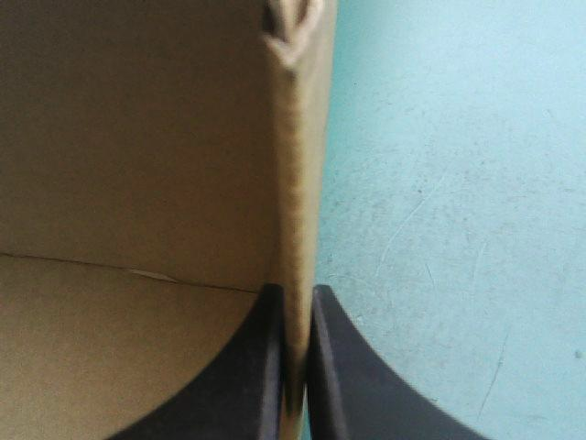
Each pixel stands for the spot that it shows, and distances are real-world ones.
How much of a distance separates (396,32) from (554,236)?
21.4 cm

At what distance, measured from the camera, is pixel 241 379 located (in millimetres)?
76

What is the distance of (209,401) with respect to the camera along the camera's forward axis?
0.225 feet

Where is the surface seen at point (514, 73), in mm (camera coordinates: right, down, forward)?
(167, -94, 342)

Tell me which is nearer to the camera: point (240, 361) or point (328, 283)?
point (240, 361)

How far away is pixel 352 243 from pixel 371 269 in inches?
0.78

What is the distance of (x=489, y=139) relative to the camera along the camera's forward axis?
304 millimetres

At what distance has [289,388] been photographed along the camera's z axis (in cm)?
9.9

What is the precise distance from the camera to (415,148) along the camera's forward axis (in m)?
0.305

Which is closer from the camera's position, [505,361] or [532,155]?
[505,361]

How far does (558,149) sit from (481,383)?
6.53 inches

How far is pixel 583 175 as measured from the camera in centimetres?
28.1

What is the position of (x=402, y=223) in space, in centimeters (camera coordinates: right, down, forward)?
(6.6, 1.5, 27.0)

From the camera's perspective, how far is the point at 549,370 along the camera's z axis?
8.44 inches

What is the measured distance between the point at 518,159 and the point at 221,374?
27.2 centimetres

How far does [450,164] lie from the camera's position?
29.4 cm
